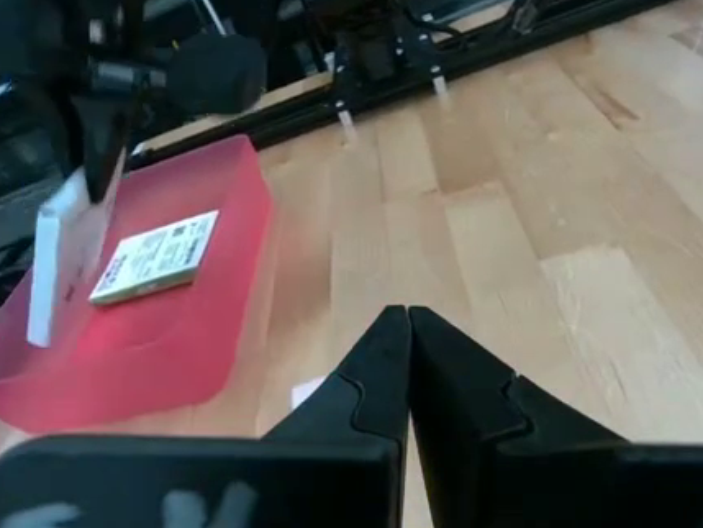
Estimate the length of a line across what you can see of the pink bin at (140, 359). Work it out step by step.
True size: about 26.4 cm
Opposite edges: (25, 431), (266, 189)
Size in pixels = sqrt((266 - 25)^2 + (431 - 189)^2) = 342 px
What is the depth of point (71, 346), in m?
0.446
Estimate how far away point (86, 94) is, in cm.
28.4
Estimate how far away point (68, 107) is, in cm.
29.2
